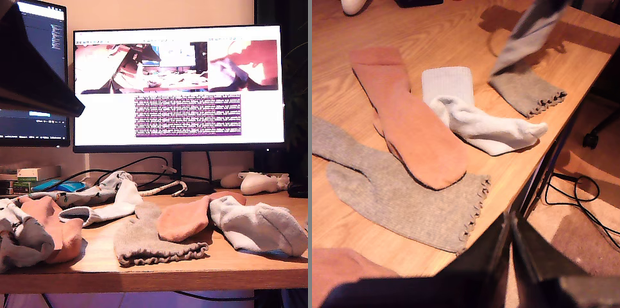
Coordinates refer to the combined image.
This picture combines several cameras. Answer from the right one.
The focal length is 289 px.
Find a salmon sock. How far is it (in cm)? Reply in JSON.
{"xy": [409, 122], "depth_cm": 32.5}
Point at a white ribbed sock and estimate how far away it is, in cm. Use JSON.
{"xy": [477, 115], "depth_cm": 33.2}
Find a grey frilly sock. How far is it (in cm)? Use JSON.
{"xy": [393, 189], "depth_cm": 29.0}
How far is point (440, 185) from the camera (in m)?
0.29
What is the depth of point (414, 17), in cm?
53.2
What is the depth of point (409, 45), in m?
0.47
